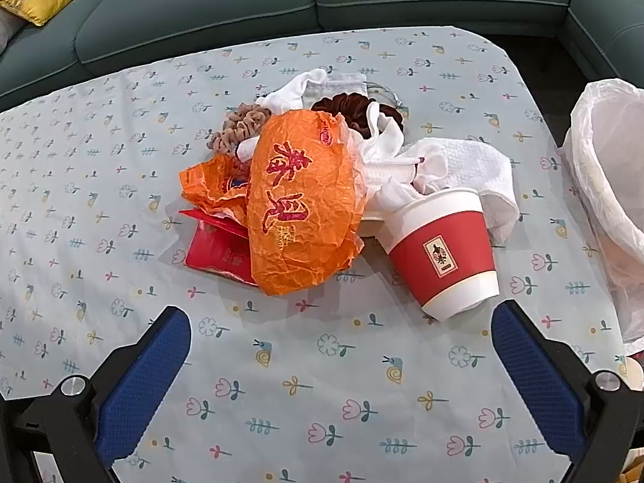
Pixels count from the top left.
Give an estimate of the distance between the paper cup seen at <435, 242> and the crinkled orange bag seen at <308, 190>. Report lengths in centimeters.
Approx. 9.5 centimeters.
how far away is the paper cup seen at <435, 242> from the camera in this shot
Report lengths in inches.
Approx. 10.0 inches.
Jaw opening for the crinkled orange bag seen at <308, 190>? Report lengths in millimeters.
Approx. 84 millimeters.
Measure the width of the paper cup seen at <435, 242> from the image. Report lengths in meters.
Approx. 0.072 meters.
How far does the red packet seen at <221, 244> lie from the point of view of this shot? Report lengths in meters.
Approx. 0.302 meters.
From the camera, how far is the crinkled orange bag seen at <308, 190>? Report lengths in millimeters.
Approx. 249 millimeters.
